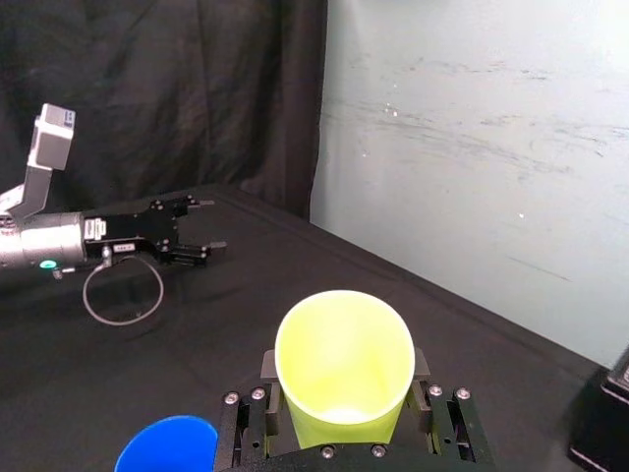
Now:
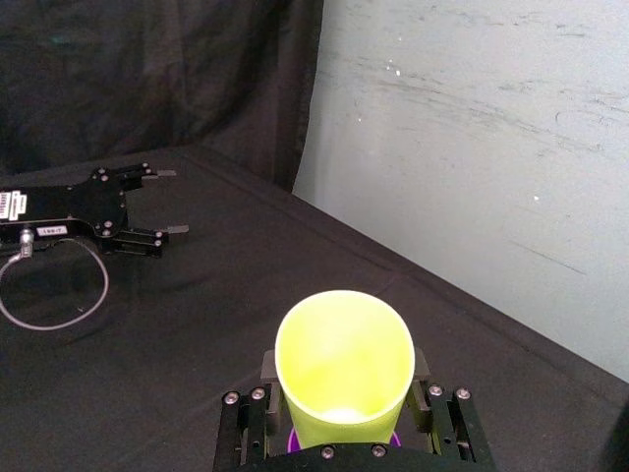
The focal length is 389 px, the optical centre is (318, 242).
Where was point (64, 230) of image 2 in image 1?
[132, 247]
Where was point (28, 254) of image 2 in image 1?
[109, 264]
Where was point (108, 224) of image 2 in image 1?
[166, 241]
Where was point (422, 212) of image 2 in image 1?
[423, 234]
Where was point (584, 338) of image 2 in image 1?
[576, 340]
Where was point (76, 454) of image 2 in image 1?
[147, 415]
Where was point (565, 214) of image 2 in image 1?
[547, 228]
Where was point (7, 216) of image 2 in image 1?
[93, 237]
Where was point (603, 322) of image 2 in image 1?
[591, 323]
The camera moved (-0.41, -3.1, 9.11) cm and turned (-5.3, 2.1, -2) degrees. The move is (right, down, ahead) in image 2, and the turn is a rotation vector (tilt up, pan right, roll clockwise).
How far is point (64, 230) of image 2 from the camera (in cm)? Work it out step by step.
In image 1: (132, 247)
Lens distortion: small
With the camera's turn undone = (132, 247) rotated by (5.3, -2.1, 2) degrees = (114, 204)
Shift in x = 114 − 64 = 50 px
Pixels from centre = 114 − 318 = -204 px
Depth = (focal length × move right − pixels from centre × move ahead) ÷ shift = (389 × (-0.41) − (-204) × 9.11) ÷ 50 = (-159.49 − (-1858.44)) ÷ 50 = 1698.95 ÷ 50 = 34.0 cm
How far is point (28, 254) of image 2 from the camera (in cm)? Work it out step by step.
In image 1: (109, 264)
Lens distortion: small
With the camera's turn undone = (109, 264) rotated by (5.3, -2.1, 2) degrees = (90, 220)
Shift in x = 90 − 28 = 62 px
Pixels from centre = 90 − 318 = -228 px
Depth = (focal length × move right − pixels from centre × move ahead) ÷ shift = (389 × (-0.41) − (-228) × 9.11) ÷ 62 = (-159.49 − (-2077.08)) ÷ 62 = 1917.59 ÷ 62 = 30.9 cm
